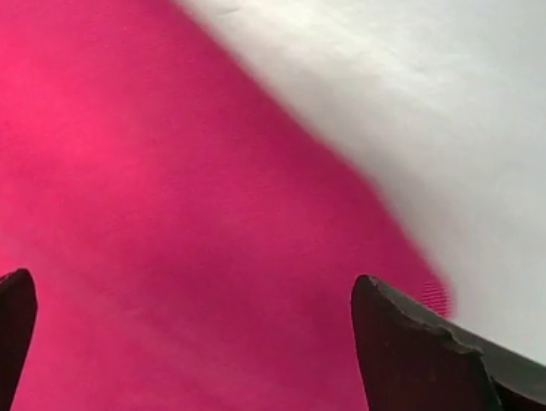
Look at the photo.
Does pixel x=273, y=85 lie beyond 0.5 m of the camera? no
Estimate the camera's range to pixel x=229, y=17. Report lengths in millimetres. 217 mm
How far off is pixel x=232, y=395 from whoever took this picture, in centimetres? 24.6 cm
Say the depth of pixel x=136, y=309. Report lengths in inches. 9.5 in
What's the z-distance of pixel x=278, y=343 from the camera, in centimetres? 23.8 cm
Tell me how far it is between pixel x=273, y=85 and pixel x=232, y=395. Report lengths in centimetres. 13.0 cm
